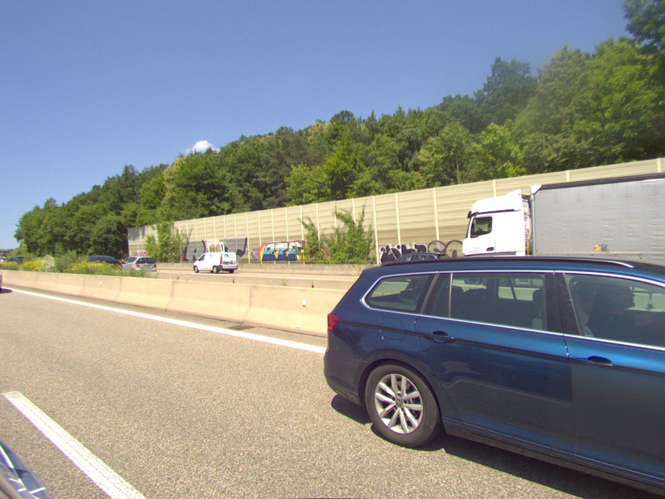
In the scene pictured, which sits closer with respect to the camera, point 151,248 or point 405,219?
point 405,219

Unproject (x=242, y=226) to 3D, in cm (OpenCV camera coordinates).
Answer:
(-929, -234, 4259)

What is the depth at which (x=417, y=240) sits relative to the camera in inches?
1140

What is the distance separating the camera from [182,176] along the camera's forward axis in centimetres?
5433

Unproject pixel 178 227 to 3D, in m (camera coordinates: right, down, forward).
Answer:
(-19.01, -2.71, 51.41)

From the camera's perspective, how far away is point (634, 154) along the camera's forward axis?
2612 centimetres

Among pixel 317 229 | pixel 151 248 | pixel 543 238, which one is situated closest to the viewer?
pixel 543 238

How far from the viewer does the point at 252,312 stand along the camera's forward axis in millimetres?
8896

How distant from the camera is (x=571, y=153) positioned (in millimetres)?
24086

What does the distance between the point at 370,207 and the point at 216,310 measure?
2294 centimetres

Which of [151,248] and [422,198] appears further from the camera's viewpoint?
[151,248]

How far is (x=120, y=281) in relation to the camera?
541 inches

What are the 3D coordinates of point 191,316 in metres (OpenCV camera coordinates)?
(-3.52, 1.62, 10.33)

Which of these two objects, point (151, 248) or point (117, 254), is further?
point (117, 254)

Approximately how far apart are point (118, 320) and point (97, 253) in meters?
78.3

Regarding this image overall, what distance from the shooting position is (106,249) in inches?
2926

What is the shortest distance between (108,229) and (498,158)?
66194mm

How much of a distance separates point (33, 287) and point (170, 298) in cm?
1366

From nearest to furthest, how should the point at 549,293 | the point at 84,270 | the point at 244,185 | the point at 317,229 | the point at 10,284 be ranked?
1. the point at 549,293
2. the point at 84,270
3. the point at 10,284
4. the point at 317,229
5. the point at 244,185

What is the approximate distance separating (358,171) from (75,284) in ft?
116

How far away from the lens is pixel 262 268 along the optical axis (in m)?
37.2

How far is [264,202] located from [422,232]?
45736 millimetres

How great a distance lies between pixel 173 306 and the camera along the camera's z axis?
11.0 metres
